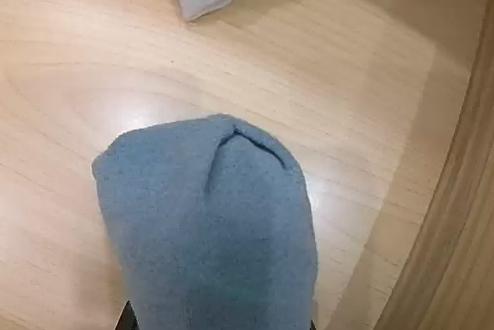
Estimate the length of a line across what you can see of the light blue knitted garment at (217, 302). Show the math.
Physical span ≈ 3.9 cm
Endpoints: (137, 317), (314, 284)
Span in pixels = √((314 - 137)² + (317 - 284)²) = 180 px
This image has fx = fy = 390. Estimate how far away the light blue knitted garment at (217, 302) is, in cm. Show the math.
Depth = focal length · physical span / span in pixels = 390 · 3.9 / 180 = 8.4 cm
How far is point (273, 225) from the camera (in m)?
0.078
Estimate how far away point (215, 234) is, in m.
0.078
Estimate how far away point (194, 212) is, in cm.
7.8
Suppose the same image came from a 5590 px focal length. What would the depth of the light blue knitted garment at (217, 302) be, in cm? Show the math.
Depth = focal length · physical span / span in pixels = 5590 · 3.9 / 180 = 121.1 cm
